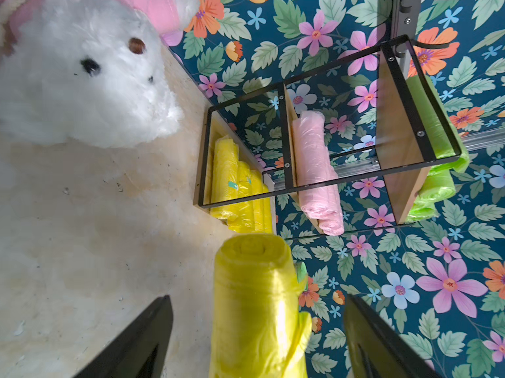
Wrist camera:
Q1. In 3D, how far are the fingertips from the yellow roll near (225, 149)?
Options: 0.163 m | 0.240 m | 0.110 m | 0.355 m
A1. 0.355 m

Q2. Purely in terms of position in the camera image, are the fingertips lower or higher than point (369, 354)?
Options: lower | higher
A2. higher

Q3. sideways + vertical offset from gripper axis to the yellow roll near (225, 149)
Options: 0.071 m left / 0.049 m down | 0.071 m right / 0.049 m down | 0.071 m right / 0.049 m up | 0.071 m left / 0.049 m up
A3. 0.071 m left / 0.049 m down

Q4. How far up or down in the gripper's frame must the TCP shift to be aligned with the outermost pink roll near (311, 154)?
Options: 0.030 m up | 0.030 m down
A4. 0.030 m down

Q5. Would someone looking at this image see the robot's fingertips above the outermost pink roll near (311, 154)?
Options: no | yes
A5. no

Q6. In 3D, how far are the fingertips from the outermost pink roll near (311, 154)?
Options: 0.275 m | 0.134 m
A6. 0.275 m

